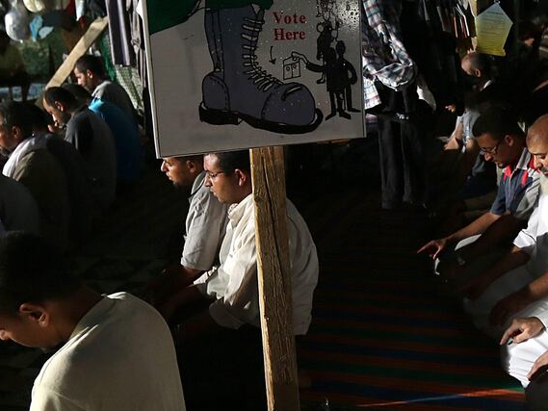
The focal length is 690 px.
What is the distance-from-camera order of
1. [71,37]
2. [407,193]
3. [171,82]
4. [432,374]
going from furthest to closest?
[71,37] → [407,193] → [432,374] → [171,82]

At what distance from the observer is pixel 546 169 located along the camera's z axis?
3687mm

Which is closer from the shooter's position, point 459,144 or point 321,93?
point 321,93

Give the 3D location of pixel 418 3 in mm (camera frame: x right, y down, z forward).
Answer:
(820, -1149, 3889)

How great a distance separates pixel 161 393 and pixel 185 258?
70.6 inches

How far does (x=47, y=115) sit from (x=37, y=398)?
557 cm

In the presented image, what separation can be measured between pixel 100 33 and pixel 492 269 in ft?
18.0

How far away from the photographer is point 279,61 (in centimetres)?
223

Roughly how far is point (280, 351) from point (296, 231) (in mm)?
717

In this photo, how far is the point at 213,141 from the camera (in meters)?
2.18

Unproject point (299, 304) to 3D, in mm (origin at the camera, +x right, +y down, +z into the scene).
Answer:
(117, 461, 3211)

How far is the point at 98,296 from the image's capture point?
1990mm

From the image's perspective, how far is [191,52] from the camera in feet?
6.93

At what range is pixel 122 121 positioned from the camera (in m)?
6.87

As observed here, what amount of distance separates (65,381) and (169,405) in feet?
1.07

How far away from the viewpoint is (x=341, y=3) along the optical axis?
2.28 m

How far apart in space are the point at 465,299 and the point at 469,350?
1.40ft

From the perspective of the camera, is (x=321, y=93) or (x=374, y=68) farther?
(x=374, y=68)

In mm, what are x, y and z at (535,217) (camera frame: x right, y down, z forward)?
(1517, 67, 3921)

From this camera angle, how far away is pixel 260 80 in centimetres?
221

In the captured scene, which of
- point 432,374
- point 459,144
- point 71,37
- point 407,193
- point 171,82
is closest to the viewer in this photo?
point 171,82

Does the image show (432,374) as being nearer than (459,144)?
Yes

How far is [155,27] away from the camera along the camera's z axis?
6.74 ft
